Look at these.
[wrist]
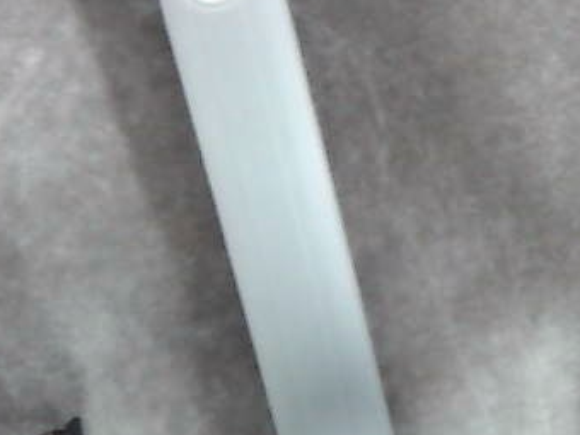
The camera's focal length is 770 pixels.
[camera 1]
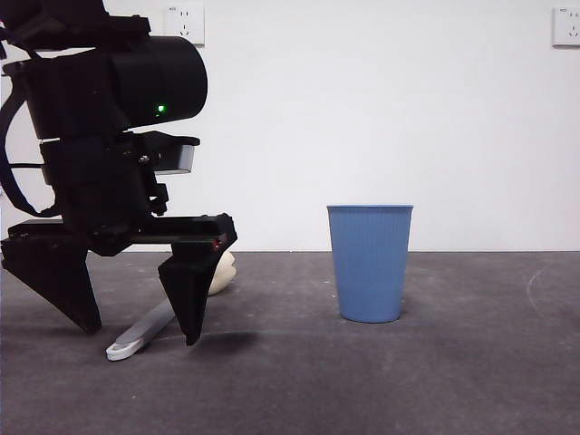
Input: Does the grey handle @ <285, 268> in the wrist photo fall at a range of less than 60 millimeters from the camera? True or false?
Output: False
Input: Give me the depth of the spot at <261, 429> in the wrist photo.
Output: 135 millimeters
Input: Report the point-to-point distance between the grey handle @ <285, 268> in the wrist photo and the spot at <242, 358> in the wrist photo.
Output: 24 millimeters
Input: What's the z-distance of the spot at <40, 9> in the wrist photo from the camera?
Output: 145 millimeters
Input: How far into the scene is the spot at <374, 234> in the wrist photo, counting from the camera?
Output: 138 millimeters
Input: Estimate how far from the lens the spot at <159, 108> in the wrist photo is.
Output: 142 millimeters
